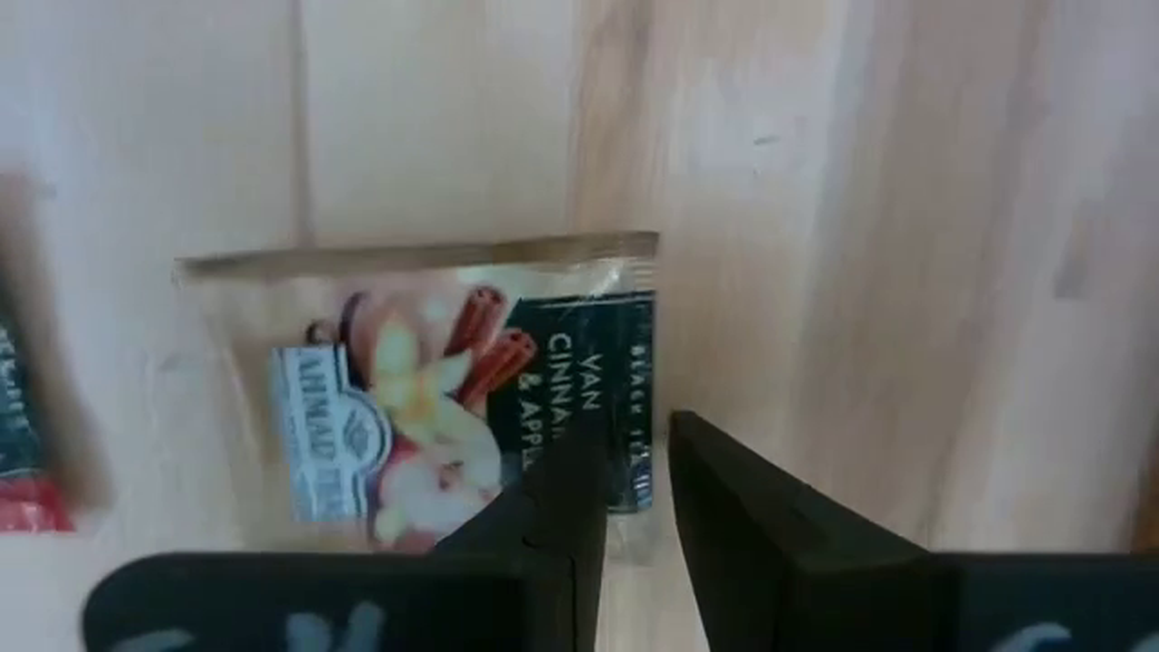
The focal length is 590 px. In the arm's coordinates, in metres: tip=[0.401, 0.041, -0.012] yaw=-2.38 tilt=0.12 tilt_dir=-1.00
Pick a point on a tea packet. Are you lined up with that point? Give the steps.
Tea packet: pixel (453, 408)
Going straight down, the gripper lands at: (638, 430)
Gap right in the picture ~ -0.033 m
Gap up in the picture ~ 0.006 m
Picture right, in the arm's axes = (cos(yaw), sin(yaw)) = (cos(-2.38), sin(-2.38)) = (-0.724, -0.690)
Picture up, in the arm's axes = (-sin(yaw), cos(yaw)) = (0.690, -0.724)
Move = gap right * picture right + gap up * picture up = -0.033 * (-0.724, -0.690) + 0.006 * (0.690, -0.724) = (0.028, 0.018) m
New position = tip + move = (0.401, 0.041) + (0.028, 0.018) = (0.429, 0.059) m
Length of the move = sqrt(0.028**2 + 0.018**2) = 0.033 m
Lined up (within 0.02 m)? 0.033 >= 0.02, so no
